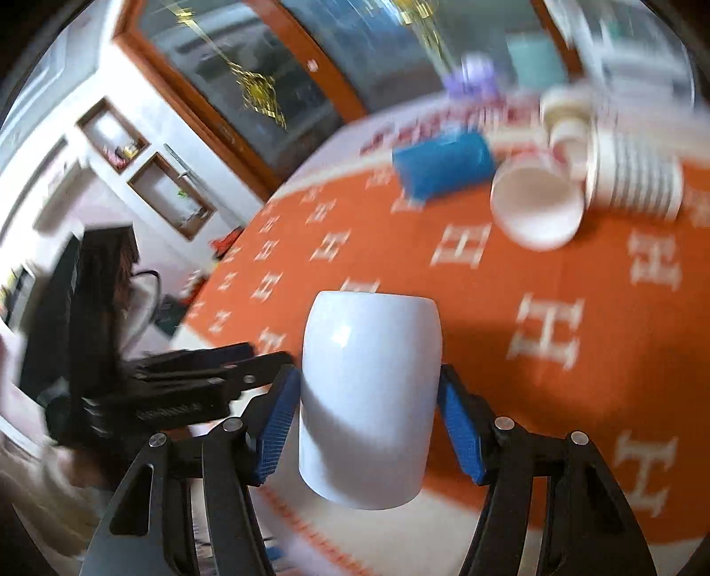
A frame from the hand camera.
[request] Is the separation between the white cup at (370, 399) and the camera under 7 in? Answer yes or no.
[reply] yes
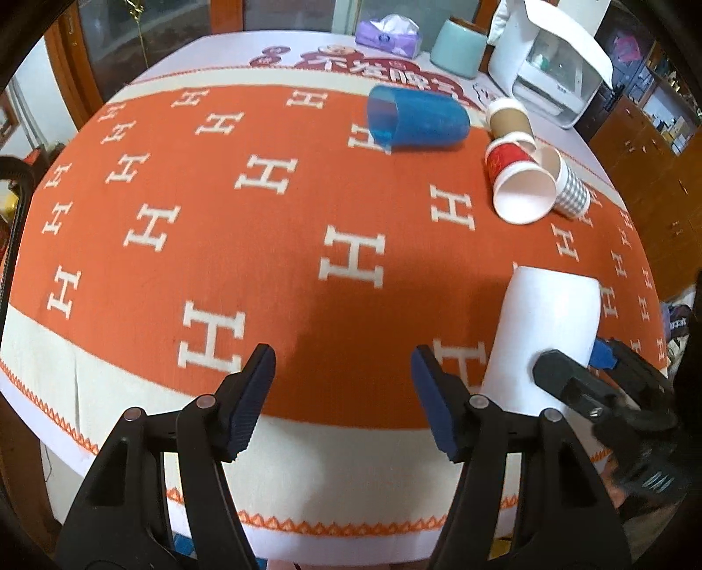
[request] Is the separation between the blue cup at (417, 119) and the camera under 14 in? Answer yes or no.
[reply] yes
